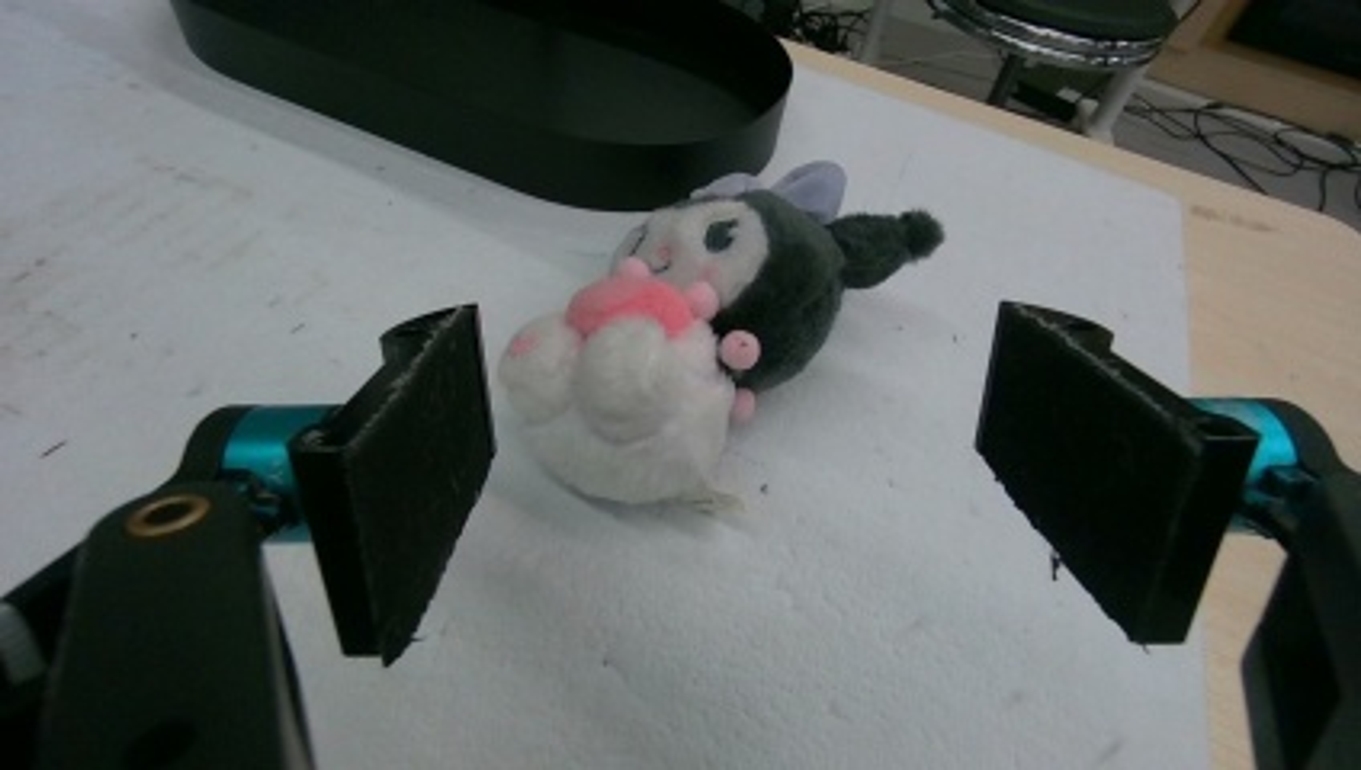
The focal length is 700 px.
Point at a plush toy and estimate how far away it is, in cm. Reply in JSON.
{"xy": [621, 393], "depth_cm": 14.7}
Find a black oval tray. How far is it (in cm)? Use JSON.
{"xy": [601, 104], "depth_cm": 32.0}
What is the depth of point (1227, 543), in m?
0.201
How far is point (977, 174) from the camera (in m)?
0.319
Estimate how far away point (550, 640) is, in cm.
16.0
